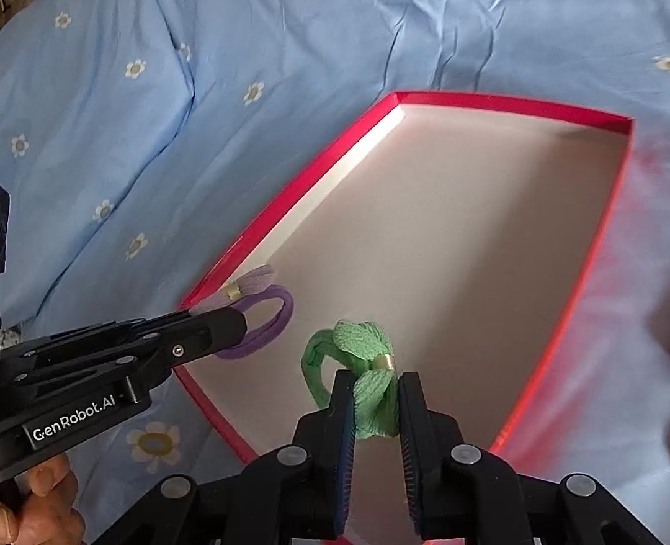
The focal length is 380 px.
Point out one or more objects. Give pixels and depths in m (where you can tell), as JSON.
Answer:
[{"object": "green hair tie", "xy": [364, 348]}, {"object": "bedsheet", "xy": [427, 12], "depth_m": 0.377}]

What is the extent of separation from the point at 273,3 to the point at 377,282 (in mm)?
536

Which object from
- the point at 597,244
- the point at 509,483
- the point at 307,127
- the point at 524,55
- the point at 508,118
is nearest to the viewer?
the point at 509,483

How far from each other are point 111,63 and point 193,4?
0.736ft

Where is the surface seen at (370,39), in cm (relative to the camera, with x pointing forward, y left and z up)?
(43.4, -4.0, 30.6)

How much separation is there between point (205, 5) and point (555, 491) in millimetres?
827

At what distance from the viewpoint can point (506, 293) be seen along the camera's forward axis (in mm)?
180

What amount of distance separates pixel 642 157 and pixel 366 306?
0.683 ft

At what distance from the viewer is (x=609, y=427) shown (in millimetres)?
114

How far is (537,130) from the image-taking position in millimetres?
237

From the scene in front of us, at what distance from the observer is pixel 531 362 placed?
151mm

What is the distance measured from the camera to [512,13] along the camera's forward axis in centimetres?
32.4

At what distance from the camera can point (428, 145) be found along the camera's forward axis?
0.286 meters

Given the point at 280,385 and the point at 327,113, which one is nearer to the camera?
the point at 280,385

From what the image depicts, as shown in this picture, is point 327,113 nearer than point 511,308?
No

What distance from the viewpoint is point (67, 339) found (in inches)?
6.15

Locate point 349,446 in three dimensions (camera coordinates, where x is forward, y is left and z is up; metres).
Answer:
(0.087, -0.003, -0.043)

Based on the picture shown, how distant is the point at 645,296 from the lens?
0.138 metres
